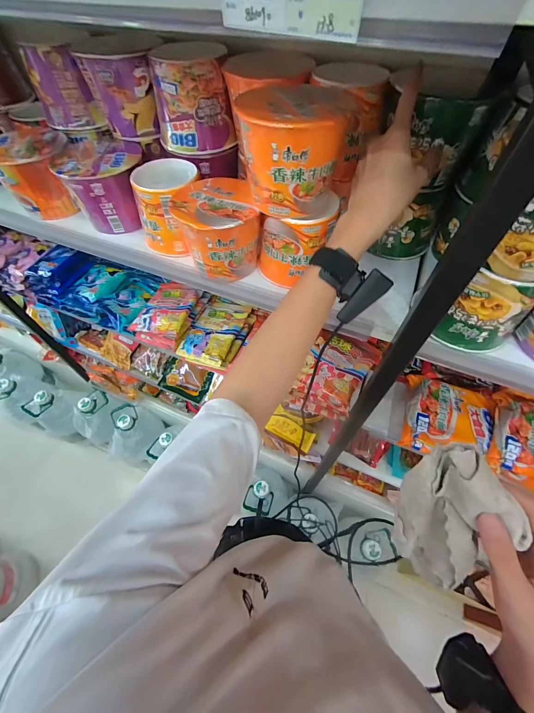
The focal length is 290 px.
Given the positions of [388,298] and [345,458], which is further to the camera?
[345,458]

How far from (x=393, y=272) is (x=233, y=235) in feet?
0.852

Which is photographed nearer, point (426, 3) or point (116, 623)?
point (116, 623)

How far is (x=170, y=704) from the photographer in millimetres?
143

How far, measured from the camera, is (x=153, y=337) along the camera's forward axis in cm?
67.1

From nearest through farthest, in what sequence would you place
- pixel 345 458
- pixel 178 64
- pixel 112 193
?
pixel 178 64 < pixel 112 193 < pixel 345 458

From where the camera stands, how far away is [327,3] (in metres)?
0.193

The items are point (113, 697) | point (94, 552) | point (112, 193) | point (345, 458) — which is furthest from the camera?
point (345, 458)

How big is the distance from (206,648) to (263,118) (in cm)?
43.5

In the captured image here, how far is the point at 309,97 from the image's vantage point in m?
0.324

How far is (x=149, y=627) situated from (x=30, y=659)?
51mm

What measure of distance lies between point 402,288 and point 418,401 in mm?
259

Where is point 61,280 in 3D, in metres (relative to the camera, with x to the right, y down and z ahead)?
(-0.527, -0.195, 0.737)

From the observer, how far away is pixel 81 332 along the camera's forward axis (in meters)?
1.102

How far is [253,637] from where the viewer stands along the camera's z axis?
209mm

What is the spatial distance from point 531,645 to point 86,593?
337mm

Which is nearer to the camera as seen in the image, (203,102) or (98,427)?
(203,102)

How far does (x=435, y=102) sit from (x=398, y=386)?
51.3cm

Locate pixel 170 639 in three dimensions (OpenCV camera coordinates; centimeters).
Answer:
(-5.3, 15.6, 15.9)

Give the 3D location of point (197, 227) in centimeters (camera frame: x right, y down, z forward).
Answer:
(-8.9, -16.5, 36.6)

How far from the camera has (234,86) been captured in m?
0.403

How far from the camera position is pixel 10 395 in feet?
4.429

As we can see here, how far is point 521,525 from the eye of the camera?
0.247 meters
